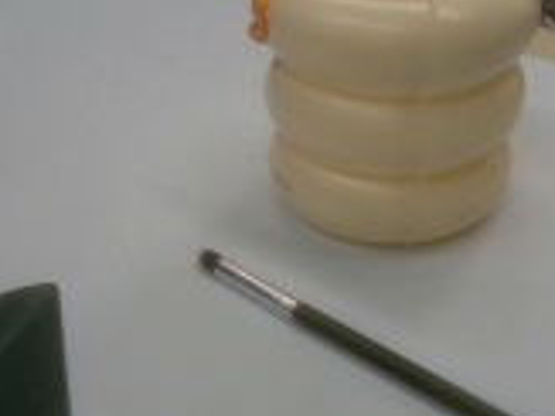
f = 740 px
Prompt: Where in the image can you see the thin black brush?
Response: column 379, row 359

